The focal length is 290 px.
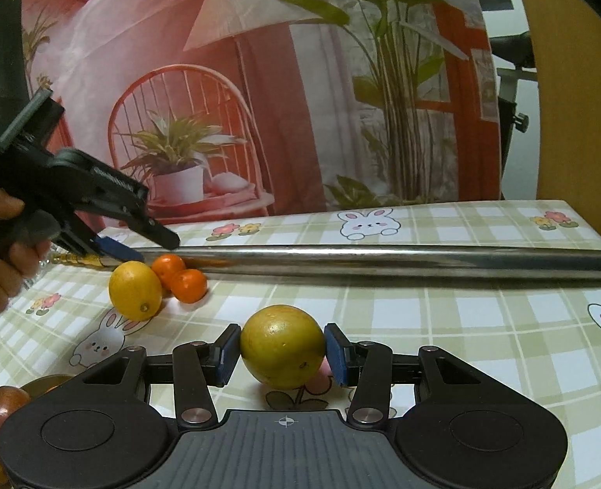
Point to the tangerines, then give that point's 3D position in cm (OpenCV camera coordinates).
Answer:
(188, 285), at (-10.4, 3.7, 25.3)

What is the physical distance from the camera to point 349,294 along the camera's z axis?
0.763 feet

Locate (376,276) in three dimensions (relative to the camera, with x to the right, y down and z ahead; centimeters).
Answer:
(6.5, 2.7, 24.4)

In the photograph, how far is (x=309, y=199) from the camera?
618 mm

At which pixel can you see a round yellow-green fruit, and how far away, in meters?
[282, 345], 0.122 meters

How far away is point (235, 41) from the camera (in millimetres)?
464

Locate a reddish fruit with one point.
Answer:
[1, 409]

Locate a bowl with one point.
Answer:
(42, 383)

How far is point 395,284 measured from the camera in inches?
9.06

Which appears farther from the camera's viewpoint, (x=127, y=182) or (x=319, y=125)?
(x=319, y=125)

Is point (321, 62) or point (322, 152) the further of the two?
point (322, 152)

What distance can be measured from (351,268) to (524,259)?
15.0 cm

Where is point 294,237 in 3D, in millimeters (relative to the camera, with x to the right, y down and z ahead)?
(-8, -8, 346)

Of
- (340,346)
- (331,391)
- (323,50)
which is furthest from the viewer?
(323,50)

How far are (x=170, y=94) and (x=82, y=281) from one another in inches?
16.98

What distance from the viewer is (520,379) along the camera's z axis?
0.406ft

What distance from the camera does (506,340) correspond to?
0.152 meters

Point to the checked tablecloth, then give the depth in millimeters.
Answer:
[452, 332], 173 millimeters

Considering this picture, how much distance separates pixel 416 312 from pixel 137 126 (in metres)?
0.692

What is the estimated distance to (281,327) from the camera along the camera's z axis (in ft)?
0.412

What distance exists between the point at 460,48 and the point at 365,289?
508 millimetres

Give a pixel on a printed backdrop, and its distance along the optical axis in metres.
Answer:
(257, 105), 0.531 metres

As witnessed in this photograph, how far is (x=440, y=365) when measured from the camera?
81 millimetres
